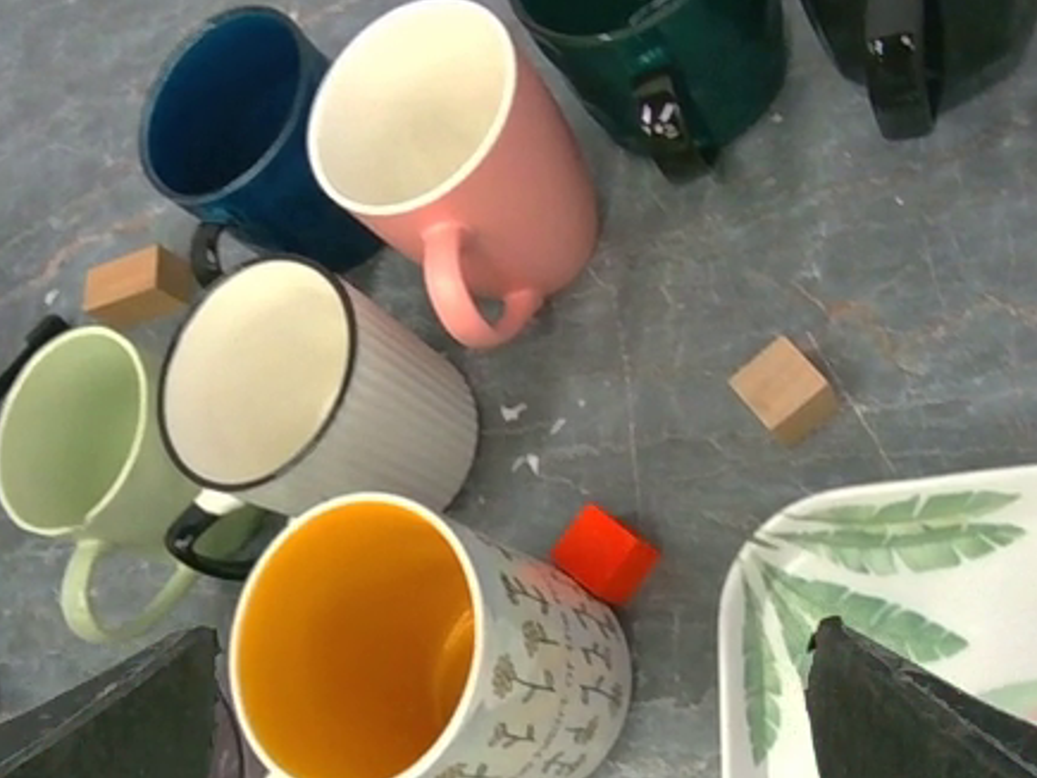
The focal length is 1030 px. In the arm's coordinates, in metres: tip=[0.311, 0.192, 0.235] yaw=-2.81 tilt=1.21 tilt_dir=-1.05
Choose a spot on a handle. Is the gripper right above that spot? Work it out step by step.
Handle: at (446, 237)
Where the gripper would land: (810, 753)
Error right in the picture ≈ -0.090 m
Error up in the picture ≈ 0.165 m
Picture right, in the arm's axes = (cos(yaw), sin(yaw)) = (cos(-2.81), sin(-2.81)) = (-0.946, -0.326)
Picture up, in the arm's axes = (-sin(yaw), cos(yaw)) = (0.326, -0.946)
Move = error right · picture right + error up · picture up = -0.090 · (-0.946, -0.326) + 0.165 · (0.326, -0.946) = (0.139, -0.127) m
Target = tip + move = (0.311, 0.192) + (0.139, -0.127) = (0.450, 0.065) m
Length of the move = √(0.139² + (-0.127)²) = 0.188 m
Lined up (within 0.02 m)? 0.188 ≥ 0.02, so no
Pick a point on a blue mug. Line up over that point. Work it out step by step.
Blue mug: at (241, 75)
Where the gripper would land: (810, 753)
Error right in the picture ≈ -0.210 m
Error up in the picture ≈ 0.292 m
Picture right, in the arm's axes = (cos(yaw), sin(yaw)) = (cos(-2.81), sin(-2.81)) = (-0.946, -0.326)
Picture up, in the arm's axes = (-sin(yaw), cos(yaw)) = (0.326, -0.946)
Move = error right · picture right + error up · picture up = -0.210 · (-0.946, -0.326) + 0.292 · (0.326, -0.946) = (0.294, -0.208) m
Target = tip + move = (0.311, 0.192) + (0.294, -0.208) = (0.605, -0.016) m
Length of the move = √(0.294² + (-0.208)²) = 0.360 m
Already lined up (within 0.02 m)? 0.360 ≥ 0.02, so no
